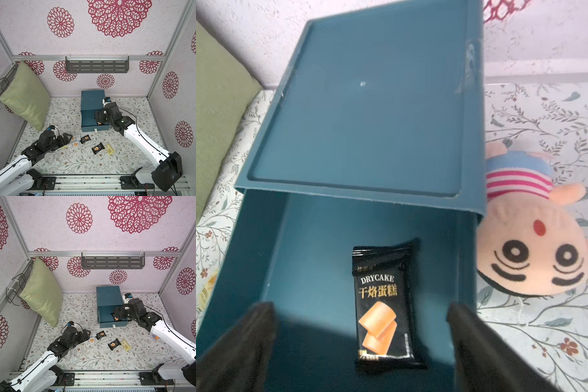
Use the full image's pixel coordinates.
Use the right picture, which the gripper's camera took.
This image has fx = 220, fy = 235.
1. Along the approach axis only, how far from the fingertips to the black packet @ (380, 282), in m? Leave out the unit.
0.065
2. How far off are the gripper fingertips from the plush toy @ (534, 251), in m? Leave out the unit.
0.212
3. How far do the fingertips need to slide left or right to match up with the black packet @ (380, 282), in m? Leave out the unit. Positive means left.
-0.015
